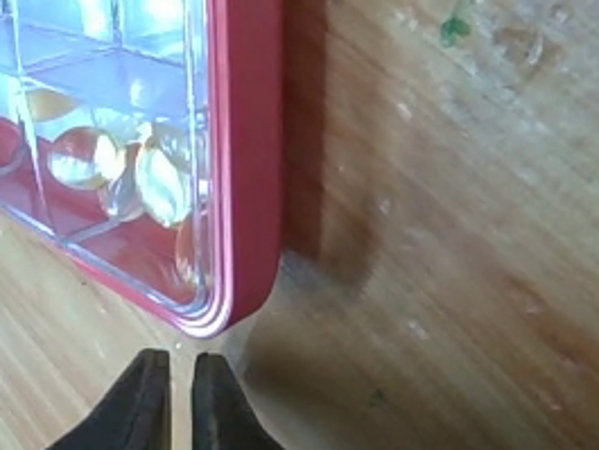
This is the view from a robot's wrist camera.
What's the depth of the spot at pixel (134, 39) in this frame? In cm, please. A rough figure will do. 13 centimeters
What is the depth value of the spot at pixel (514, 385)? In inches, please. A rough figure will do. 4 inches
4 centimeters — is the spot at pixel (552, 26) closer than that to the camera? No
